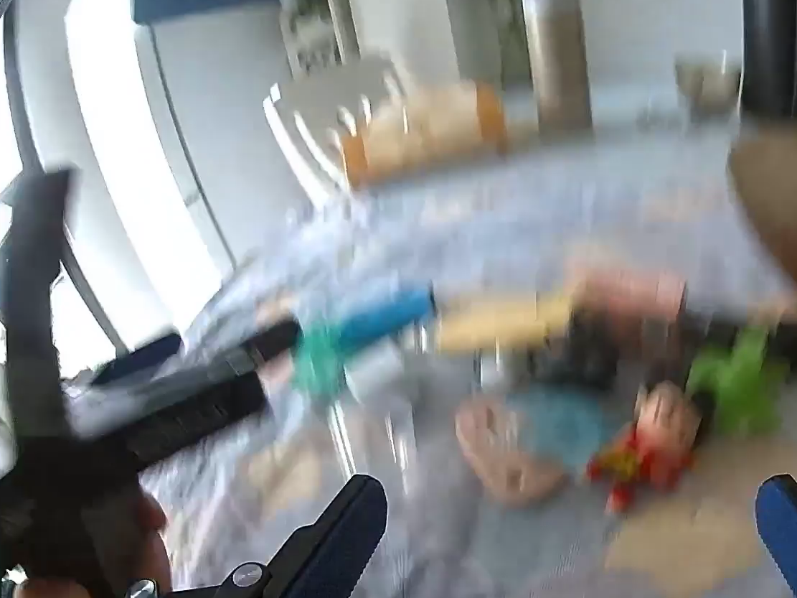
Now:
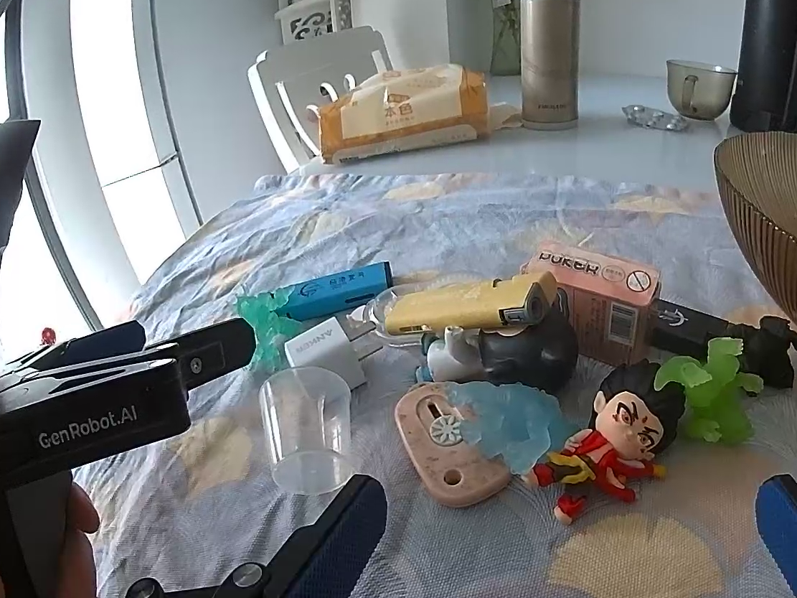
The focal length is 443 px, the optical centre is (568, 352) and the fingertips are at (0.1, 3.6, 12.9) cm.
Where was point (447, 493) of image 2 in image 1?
[509, 494]
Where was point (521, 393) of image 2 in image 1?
[570, 397]
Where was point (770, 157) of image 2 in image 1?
[779, 159]
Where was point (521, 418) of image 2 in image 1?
[571, 420]
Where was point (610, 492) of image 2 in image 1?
[656, 482]
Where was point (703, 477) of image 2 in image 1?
[738, 463]
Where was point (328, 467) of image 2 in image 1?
[397, 480]
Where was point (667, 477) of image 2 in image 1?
[706, 465]
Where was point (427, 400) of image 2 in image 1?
[484, 410]
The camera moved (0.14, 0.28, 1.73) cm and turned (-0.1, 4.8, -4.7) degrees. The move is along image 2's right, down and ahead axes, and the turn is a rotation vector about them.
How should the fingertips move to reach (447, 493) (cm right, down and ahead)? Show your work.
Match in image 1: (509, 494)
Lens distortion: too large to triangulate
Depth by eye ~ 14.1 cm
Right of the camera ~ -4.1 cm
Down from the camera ~ 4.8 cm
Offset = (right, down, depth) - fingertips = (-4.1, 4.8, 14.1) - (0.1, 3.6, 12.9) = (-4.2, 1.2, 1.2) cm
Between the fingers? maybe
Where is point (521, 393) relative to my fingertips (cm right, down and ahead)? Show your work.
Match in image 1: (570, 397)
Lens distortion: small
Corrected for the turn = (570, 397) rotated by (0.1, -4.8, 4.7) degrees = (529, 395)
Parallax in x = 529 - 521 = 8 px, too small to triangulate
Depth by eye ~ 15.2 cm
Right of the camera = (x - centre x) * depth / focal length = (521 - 568) * 15.2 / 443 = -1.6 cm
Down from the camera = (y - centre y) * depth / focal length = (393 - 352) * 15.2 / 443 = 1.4 cm
Offset = (right, down, depth) - fingertips = (-1.6, 1.4, 15.2) - (0.1, 3.6, 12.9) = (-1.7, -2.2, 2.3) cm
Between the fingers? no
